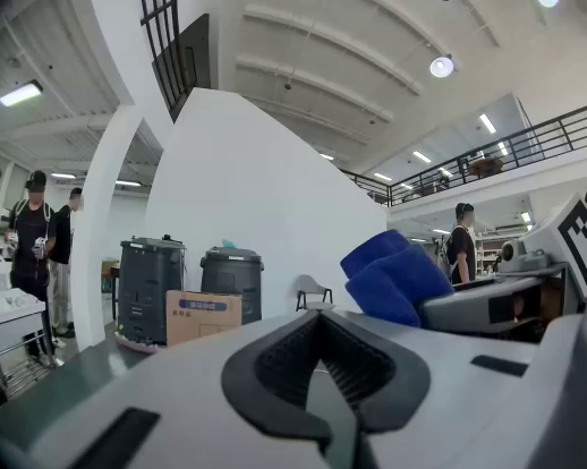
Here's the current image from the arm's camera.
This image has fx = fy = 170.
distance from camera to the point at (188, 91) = 231 centimeters
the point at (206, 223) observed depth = 221 centimeters
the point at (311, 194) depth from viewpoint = 268 centimeters
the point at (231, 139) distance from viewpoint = 241 centimeters
